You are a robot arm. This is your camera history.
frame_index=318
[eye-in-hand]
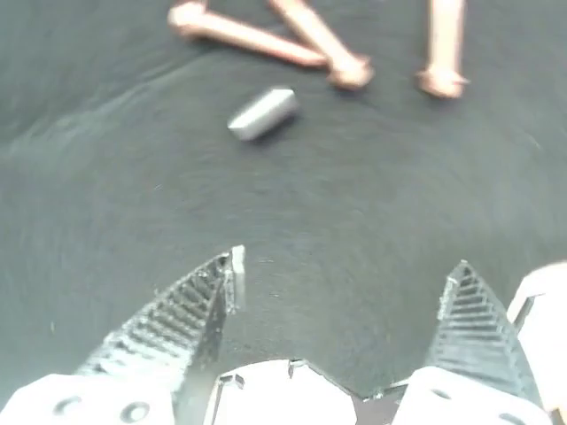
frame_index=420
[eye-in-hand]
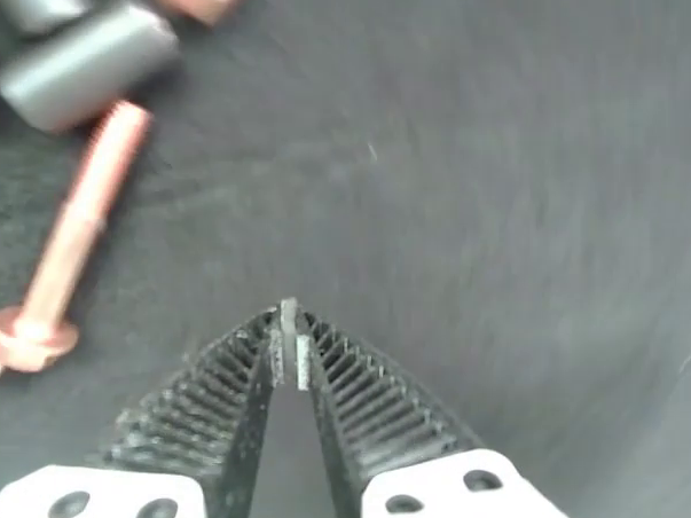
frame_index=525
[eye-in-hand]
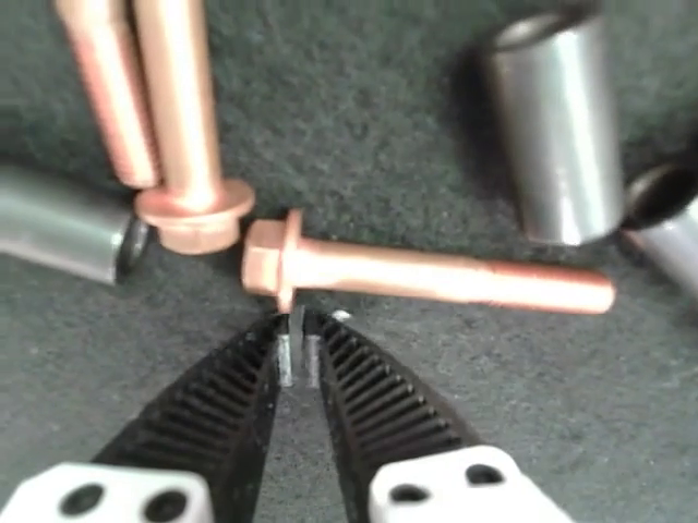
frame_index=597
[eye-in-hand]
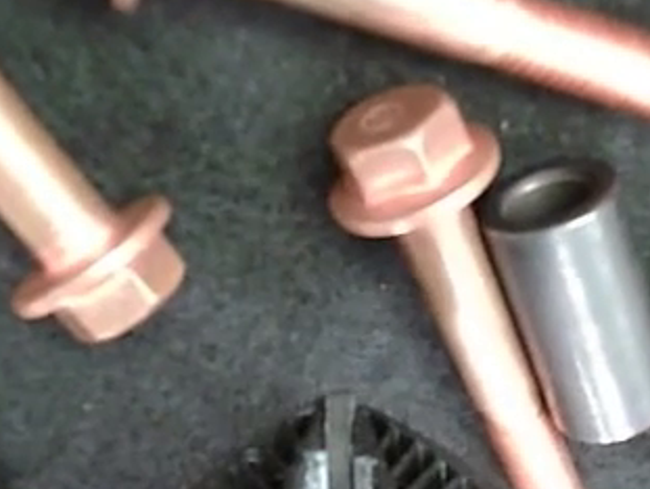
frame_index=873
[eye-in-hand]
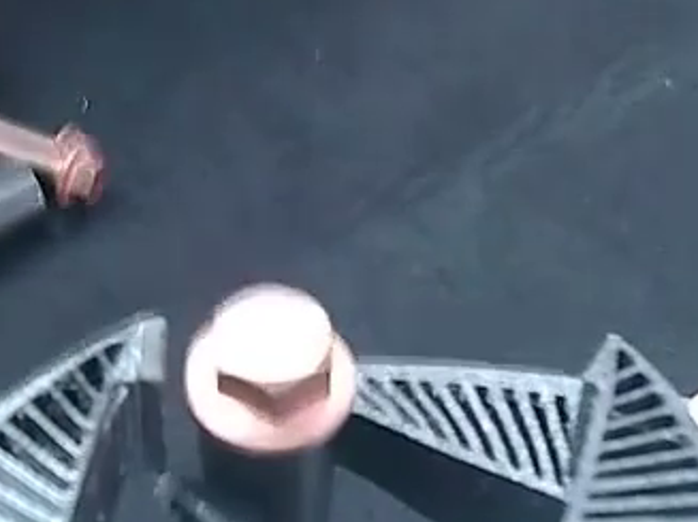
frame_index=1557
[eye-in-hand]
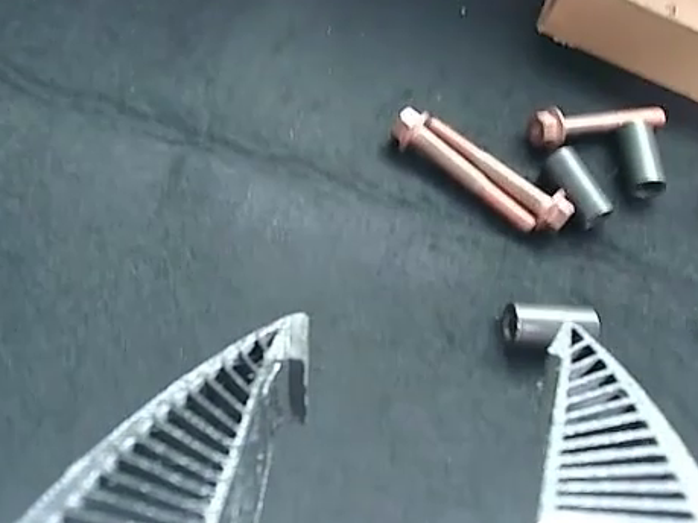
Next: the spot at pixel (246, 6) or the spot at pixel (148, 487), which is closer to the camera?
the spot at pixel (148, 487)
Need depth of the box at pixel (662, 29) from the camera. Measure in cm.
32.9 cm
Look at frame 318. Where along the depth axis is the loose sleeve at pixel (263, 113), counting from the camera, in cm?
22.6 cm
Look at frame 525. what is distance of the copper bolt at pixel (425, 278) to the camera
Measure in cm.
12.7 cm
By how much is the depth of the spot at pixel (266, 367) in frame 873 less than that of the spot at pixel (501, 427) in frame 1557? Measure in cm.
16.1 cm
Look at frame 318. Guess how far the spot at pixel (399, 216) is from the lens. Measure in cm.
25.2 cm
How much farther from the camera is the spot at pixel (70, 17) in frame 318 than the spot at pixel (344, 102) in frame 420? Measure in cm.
8.6 cm
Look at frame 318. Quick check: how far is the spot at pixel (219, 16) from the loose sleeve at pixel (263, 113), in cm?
5.5 cm
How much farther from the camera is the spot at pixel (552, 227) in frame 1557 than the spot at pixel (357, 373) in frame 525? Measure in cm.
19.0 cm
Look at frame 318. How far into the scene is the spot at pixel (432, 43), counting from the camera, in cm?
21.9 cm
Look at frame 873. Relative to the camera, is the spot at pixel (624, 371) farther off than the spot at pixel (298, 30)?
no
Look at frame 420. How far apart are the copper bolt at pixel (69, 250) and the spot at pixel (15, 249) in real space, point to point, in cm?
1.6 cm
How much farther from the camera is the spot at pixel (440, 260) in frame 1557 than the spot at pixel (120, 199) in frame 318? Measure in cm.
4.0 cm
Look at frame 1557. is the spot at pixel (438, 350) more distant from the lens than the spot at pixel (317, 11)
no
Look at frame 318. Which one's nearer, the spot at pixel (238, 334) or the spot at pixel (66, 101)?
the spot at pixel (66, 101)
